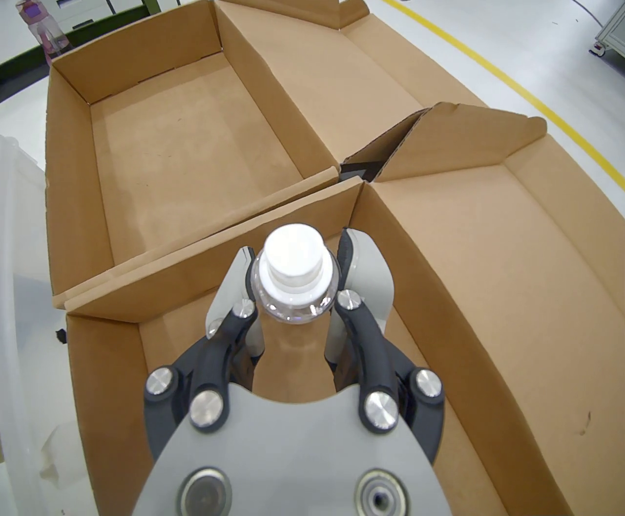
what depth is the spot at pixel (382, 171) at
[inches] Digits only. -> 6
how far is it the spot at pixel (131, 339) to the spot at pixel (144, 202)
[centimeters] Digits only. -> 14
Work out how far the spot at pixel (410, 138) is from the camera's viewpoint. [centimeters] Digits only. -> 14
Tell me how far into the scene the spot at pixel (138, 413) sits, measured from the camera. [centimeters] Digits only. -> 16
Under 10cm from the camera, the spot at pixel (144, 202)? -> no
